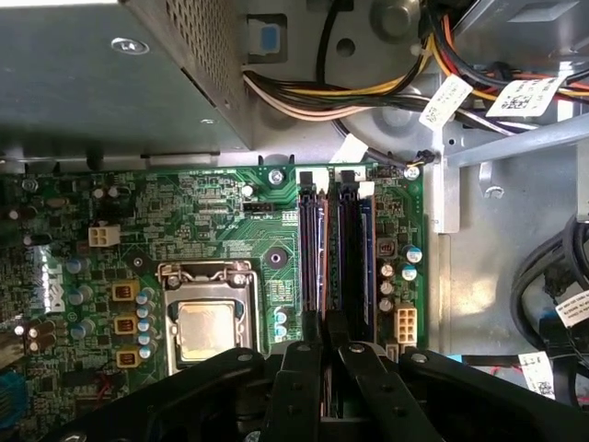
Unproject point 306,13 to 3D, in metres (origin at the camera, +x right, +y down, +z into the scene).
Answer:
(0.006, -0.116, 0.197)

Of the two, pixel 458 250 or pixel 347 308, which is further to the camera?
pixel 458 250

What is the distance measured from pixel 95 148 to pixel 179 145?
0.138 feet

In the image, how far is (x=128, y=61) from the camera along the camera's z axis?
0.235 feet

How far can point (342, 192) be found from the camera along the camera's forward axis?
17.8 centimetres

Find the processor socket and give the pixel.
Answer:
(207, 317)

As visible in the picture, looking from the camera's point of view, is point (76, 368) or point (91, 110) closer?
point (91, 110)

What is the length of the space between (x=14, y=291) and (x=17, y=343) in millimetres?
29

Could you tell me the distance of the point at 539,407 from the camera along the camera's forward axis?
82 millimetres

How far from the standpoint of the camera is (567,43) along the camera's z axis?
0.162 m

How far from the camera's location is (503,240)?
0.213 metres

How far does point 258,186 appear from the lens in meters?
0.194

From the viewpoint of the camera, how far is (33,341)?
0.651 feet

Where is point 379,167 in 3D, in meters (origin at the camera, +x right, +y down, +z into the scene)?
(0.045, -0.031, 0.192)

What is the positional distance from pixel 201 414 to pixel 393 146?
0.163 m

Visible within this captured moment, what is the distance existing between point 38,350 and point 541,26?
0.948 ft

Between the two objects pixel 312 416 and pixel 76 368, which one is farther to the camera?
pixel 76 368

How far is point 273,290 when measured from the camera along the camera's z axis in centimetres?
19.7
